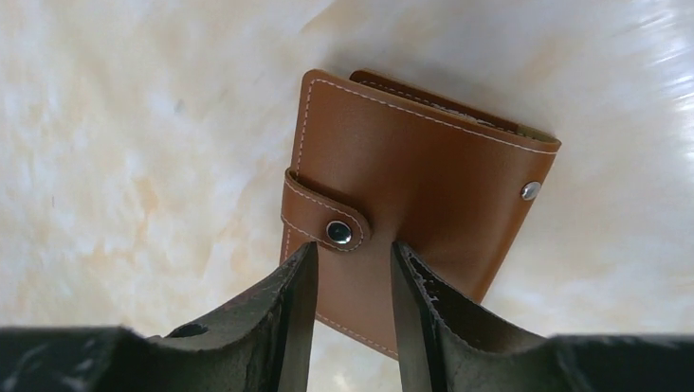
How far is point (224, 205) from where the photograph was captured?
192 millimetres

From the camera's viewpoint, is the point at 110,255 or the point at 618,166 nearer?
the point at 618,166

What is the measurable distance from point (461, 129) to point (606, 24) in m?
0.047

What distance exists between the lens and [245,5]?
0.147 meters

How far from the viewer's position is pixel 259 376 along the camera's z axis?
6.5 centimetres

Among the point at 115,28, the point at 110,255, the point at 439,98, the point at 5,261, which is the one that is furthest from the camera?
the point at 5,261

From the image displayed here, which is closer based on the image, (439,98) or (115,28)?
(439,98)

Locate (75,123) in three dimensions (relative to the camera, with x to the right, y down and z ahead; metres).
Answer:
(-0.137, -0.037, 0.211)

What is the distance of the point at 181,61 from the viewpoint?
16.8 centimetres

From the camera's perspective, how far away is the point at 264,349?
68 mm

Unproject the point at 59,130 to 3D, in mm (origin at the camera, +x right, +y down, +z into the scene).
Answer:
(-150, -34, 218)

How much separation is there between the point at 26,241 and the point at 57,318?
0.067 meters

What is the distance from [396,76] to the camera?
0.135m

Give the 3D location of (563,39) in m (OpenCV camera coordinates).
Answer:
(0.061, -0.044, 0.112)

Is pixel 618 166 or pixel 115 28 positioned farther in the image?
pixel 115 28

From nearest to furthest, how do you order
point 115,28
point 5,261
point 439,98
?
point 439,98 → point 115,28 → point 5,261

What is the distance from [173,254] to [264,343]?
0.568 feet

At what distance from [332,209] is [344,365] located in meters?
0.101

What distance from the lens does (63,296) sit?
292mm

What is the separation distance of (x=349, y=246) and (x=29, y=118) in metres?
0.195

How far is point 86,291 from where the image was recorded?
0.904 feet

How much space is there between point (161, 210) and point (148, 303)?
7.6cm

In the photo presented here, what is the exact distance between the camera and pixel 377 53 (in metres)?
0.135
